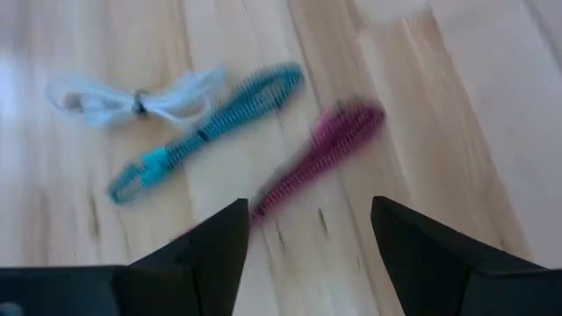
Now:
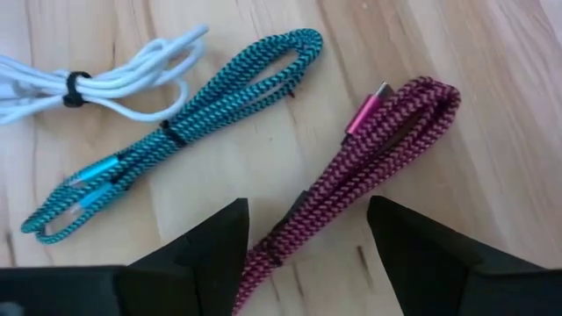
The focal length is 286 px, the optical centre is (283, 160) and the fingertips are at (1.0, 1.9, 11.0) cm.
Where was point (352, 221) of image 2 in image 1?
[313, 190]
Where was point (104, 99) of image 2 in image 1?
[157, 108]
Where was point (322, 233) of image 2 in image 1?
[294, 198]
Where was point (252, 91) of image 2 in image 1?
[253, 105]
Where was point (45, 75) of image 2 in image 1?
[121, 92]
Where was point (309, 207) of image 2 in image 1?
[285, 180]
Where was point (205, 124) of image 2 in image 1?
[222, 125]
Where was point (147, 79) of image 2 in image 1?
[185, 96]
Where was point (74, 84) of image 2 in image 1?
[138, 98]
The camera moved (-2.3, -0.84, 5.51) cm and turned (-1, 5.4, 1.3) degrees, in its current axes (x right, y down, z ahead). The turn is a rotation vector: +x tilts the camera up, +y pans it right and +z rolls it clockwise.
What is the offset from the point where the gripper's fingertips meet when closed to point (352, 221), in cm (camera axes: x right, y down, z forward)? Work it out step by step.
In image 1: (313, 190)
Lens distortion: small
Corrected for the turn = (313, 190) rotated by (1, -5.4, -1.3) degrees = (287, 184)
Disparity in x = 287 − 352 = -65 px
Pixels from centre = 287 − 283 = 4 px
Depth = (focal length × move right − pixels from centre × move ahead) / disparity = (286 × (-2.3) − 4 × 5.51) / (-65) = (-657.8 − 22.04) / (-65) = -679.84 / (-65) = 10.5 cm
Right of the camera = (x − centre x) × depth / focal length = (352 − 283) × 10.5 / 286 = 2.5 cm
Down from the camera = (y − centre y) × depth / focal length = (221 − 160) × 10.5 / 286 = 2.2 cm
From the fingertips = (right, down, depth) − fingertips = (2.5, 2.2, 10.5) − (1.0, 1.9, 11.0) = (1.5, 0.3, -0.5) cm
If I closed now, would that point be between the fingertips? yes
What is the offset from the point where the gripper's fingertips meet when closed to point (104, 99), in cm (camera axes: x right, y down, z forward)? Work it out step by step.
In image 1: (157, 108)
Lens distortion: small
Corrected for the turn = (157, 108) rotated by (1, -5.4, -1.3) degrees = (122, 104)
Disparity in x = 122 − 104 = 18 px
Pixels from centre = 122 − 283 = -161 px
Depth = (focal length × move right − pixels from centre × move ahead) / disparity = (286 × (-2.3) − (-161) × 5.51) / 18 = (-657.8 − (-887.11)) / 18 = 229.31 / 18 = 12.7 cm
Right of the camera ≈ -8.1 cm
Down from the camera ≈ -2.8 cm
From the fingertips = (right, down, depth) − fingertips = (-8.1, -2.8, 12.7) − (1.0, 1.9, 11.0) = (-9.1, -4.7, 1.7) cm
If I closed now, would that point be between the fingertips? no
